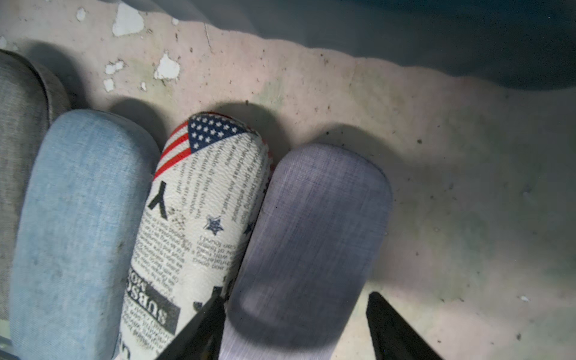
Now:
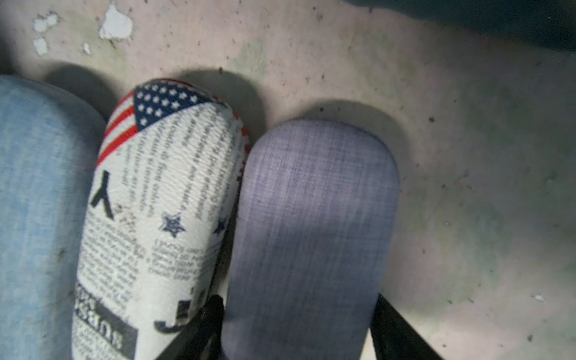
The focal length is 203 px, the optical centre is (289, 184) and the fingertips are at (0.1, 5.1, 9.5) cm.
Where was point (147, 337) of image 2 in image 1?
[187, 315]
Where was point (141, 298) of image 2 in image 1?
[185, 282]
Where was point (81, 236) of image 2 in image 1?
[137, 232]
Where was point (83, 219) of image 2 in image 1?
[140, 219]
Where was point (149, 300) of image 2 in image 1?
[191, 284]
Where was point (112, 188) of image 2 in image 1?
[167, 195]
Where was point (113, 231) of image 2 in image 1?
[166, 228]
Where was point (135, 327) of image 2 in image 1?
[178, 306]
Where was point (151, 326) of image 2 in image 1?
[191, 306]
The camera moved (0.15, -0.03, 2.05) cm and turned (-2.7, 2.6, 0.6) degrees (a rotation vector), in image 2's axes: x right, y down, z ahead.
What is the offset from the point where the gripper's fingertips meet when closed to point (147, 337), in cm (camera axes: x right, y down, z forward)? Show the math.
In image 1: (187, 315)
Lens distortion: small
With the camera's turn undone = (187, 315) rotated by (2.7, -2.6, -0.6) degrees = (180, 306)
Parallax in x = 180 - 147 = 33 px
Pixels from centre = 180 - 289 = -109 px
Depth = (focal length * move right - pixels from centre * move ahead) / parallax = (203 * 0.15 - (-109) * 2.05) / 33 = (30.45 - (-223.45)) / 33 = 253.9 / 33 = 7.7 cm
Right of the camera ≈ -5.4 cm
Down from the camera ≈ 5.4 cm
Offset = (right, down, depth) - fingertips = (-5.4, 5.4, 7.7) - (0.1, 5.1, 9.5) = (-5.5, 0.3, -1.8) cm
Between the fingers? no
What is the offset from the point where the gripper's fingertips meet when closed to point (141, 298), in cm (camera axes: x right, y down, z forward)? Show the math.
In image 1: (185, 282)
Lens distortion: small
With the camera's turn undone = (185, 282) rotated by (2.7, -2.6, -0.6) degrees = (177, 274)
Parallax in x = 177 - 141 = 36 px
Pixels from centre = 177 - 289 = -112 px
Depth = (focal length * move right - pixels from centre * move ahead) / parallax = (203 * 0.15 - (-112) * 2.05) / 36 = (30.45 - (-229.6)) / 36 = 260.05 / 36 = 7.2 cm
Right of the camera ≈ -5.3 cm
Down from the camera ≈ 3.8 cm
Offset = (right, down, depth) - fingertips = (-5.3, 3.8, 7.2) - (0.1, 5.1, 9.5) = (-5.4, -1.3, -2.3) cm
Between the fingers? no
